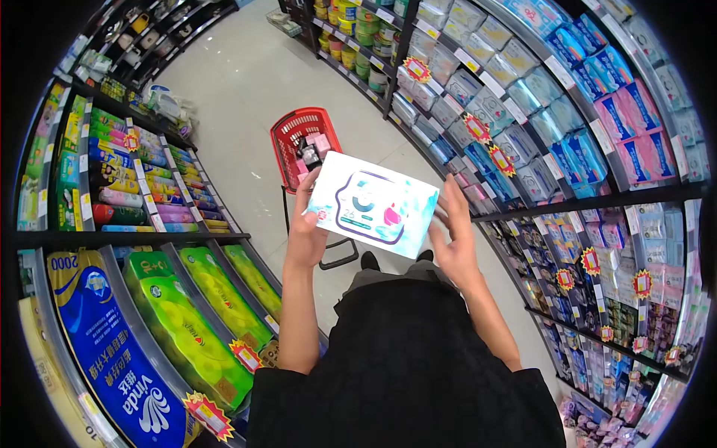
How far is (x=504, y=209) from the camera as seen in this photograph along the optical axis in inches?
40.24

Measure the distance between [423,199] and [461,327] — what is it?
22.9 cm

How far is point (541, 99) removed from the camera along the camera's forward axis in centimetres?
43.3

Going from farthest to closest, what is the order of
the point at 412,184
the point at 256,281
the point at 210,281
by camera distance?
the point at 256,281, the point at 210,281, the point at 412,184

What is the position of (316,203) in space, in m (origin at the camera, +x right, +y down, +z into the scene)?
(-0.064, -0.046, 0.291)

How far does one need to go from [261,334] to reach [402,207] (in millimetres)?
878

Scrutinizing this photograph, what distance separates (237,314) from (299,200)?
75.2cm

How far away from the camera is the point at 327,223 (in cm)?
29.2

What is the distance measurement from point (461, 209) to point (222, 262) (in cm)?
110.7

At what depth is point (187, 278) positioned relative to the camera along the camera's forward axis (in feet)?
2.078

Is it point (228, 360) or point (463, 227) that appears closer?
point (463, 227)

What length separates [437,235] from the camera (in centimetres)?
32.7

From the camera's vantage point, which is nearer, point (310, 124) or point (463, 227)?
point (463, 227)

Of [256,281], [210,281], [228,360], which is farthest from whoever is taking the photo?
[256,281]

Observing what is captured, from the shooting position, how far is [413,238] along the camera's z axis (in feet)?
0.968

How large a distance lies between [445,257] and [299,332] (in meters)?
0.262

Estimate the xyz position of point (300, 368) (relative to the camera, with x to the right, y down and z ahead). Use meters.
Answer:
(-0.110, 0.219, 0.336)

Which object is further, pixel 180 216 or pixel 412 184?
pixel 180 216

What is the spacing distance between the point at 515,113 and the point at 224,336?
122.3 centimetres

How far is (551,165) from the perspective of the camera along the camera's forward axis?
553mm

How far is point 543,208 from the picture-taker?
2.428 feet

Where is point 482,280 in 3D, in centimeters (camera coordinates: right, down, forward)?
(19.0, 6.8, 33.6)

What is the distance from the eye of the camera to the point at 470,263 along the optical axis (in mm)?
312
